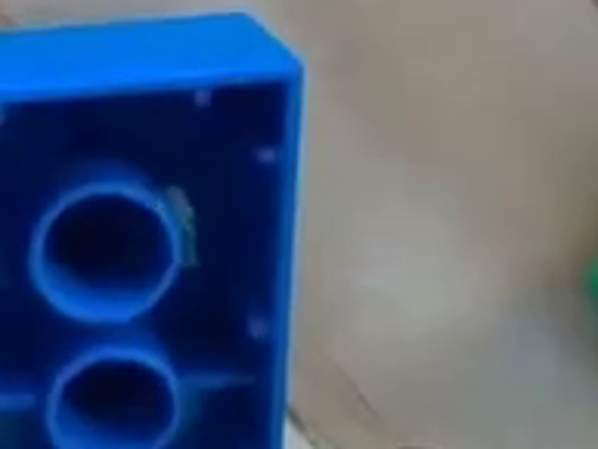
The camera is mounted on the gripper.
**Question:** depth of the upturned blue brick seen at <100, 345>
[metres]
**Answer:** Roughly 0.090 m.

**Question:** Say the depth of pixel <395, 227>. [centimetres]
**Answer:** Roughly 11.6 cm.

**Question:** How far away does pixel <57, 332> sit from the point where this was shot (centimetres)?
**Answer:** Roughly 9.3 cm.

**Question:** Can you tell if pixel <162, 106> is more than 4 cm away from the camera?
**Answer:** Yep.

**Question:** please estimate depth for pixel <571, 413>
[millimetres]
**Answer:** Roughly 133 mm.

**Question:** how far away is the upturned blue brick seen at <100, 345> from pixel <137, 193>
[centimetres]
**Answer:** Roughly 1.5 cm.

